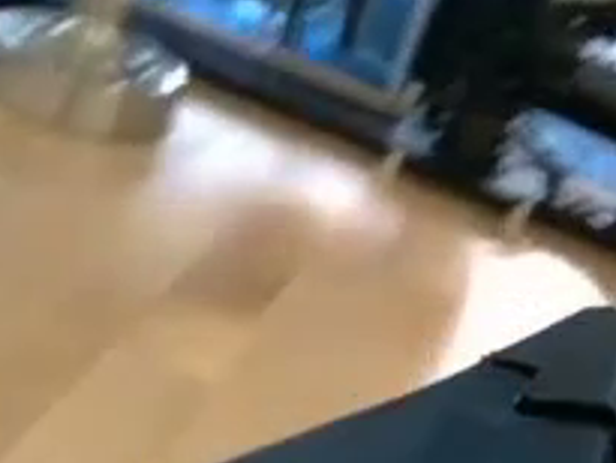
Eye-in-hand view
Q1. How far does the camera sit from pixel 169,214?
A1. Depth: 56.8 centimetres.

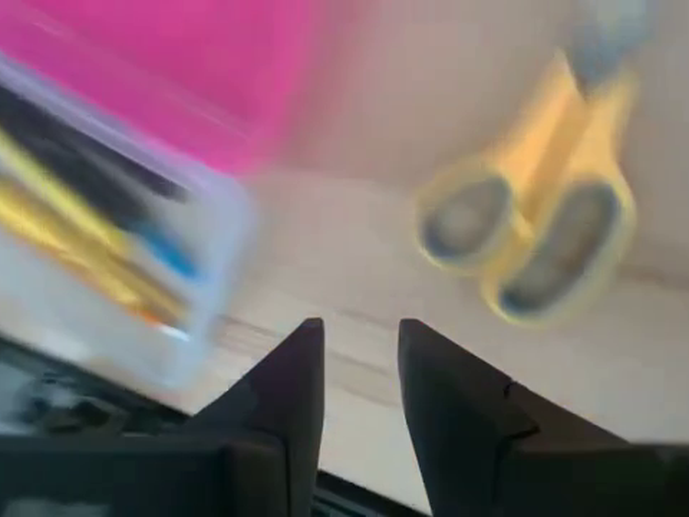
Q2. How far does the camera sit from pixel 490,196?
A2. Depth: 18.9 centimetres.

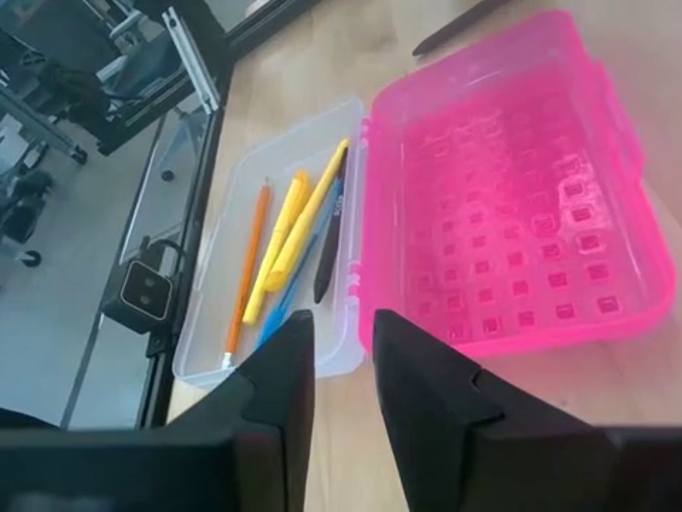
Q3. How far does the camera sit from pixel 576,280?
A3. Depth: 22.2 centimetres.

